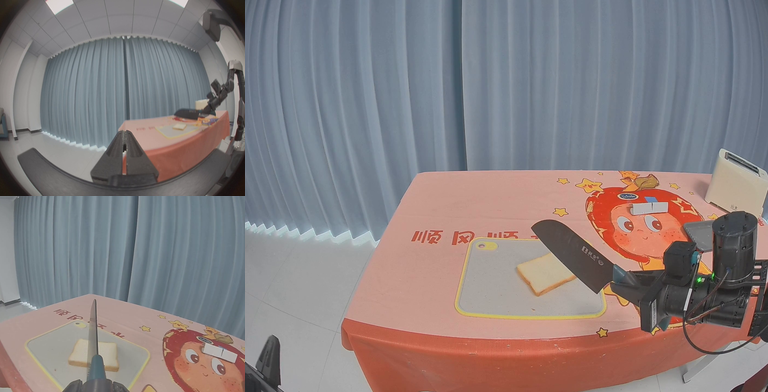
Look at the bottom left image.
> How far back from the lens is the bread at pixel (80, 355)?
19.6 centimetres
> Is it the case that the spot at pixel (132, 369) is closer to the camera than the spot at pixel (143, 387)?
No
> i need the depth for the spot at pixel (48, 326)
30.2 centimetres
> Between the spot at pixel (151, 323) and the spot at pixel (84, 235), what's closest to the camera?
The spot at pixel (151, 323)
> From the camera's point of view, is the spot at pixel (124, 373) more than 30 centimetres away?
No
